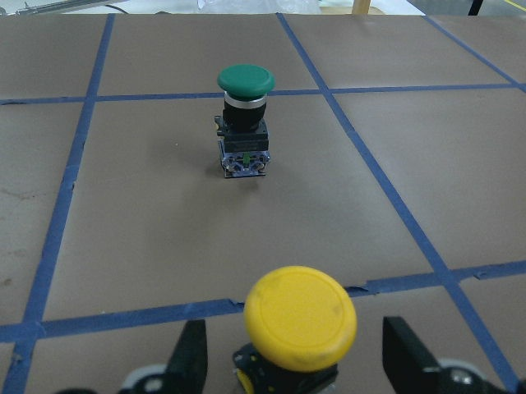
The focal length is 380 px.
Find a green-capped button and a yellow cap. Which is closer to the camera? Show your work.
Green-capped button: pixel (247, 82), depth ~ 24.9 cm
Yellow cap: pixel (300, 315), depth ~ 12.8 cm
Comparison: 12.8 < 24.9
Answer: yellow cap
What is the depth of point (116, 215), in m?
0.26
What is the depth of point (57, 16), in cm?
51.8
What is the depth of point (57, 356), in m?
0.19
